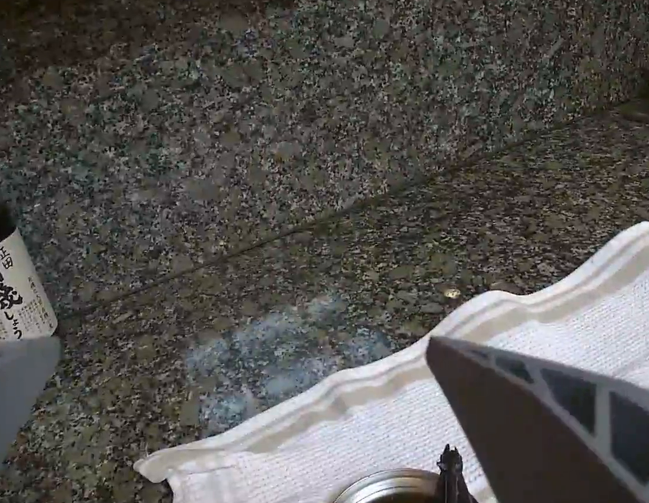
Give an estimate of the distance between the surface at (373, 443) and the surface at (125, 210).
It's about 33.7 centimetres.
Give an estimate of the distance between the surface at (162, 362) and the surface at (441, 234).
It's about 29.1 centimetres.
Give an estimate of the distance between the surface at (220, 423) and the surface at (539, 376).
It's about 33.7 centimetres.
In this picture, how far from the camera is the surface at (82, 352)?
Around 50.3 centimetres.
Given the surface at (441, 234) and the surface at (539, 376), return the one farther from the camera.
The surface at (441, 234) is the farther one.
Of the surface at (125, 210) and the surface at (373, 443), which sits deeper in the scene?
The surface at (125, 210) is the farther one.
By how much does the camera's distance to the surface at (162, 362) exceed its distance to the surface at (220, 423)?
Depth difference is 7.4 centimetres.
